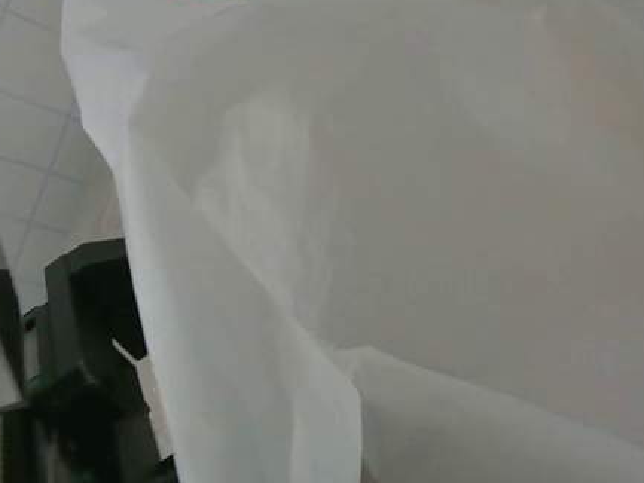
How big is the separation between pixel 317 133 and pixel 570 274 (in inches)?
4.35

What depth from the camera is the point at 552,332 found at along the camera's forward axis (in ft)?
0.72

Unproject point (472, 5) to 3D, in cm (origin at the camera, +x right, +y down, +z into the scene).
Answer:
(6.3, -10.0, 25.4)

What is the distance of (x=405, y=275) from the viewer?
0.763ft

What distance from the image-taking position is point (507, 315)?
0.743 ft

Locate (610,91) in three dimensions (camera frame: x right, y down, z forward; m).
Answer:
(0.113, -0.059, 0.235)

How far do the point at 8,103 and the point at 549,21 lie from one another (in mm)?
602

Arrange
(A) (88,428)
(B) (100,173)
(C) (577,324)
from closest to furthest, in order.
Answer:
(A) (88,428), (C) (577,324), (B) (100,173)

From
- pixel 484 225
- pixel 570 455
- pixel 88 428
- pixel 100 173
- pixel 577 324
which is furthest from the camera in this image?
pixel 100 173

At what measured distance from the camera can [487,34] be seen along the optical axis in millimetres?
251

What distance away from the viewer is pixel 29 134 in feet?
2.17

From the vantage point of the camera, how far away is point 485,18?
0.25 m

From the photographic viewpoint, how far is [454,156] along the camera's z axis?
0.24 metres

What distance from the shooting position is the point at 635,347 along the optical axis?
0.667 ft

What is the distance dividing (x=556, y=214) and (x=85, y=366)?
180mm

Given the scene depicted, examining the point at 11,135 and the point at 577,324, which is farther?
the point at 11,135

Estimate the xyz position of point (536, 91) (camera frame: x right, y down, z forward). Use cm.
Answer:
(8.7, -6.1, 24.4)

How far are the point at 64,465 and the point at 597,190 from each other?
8.09 inches

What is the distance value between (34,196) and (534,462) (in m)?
0.65

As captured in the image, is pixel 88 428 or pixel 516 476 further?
pixel 516 476

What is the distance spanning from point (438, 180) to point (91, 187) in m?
0.51

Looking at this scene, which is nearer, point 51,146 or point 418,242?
point 418,242

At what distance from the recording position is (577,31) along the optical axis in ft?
0.80
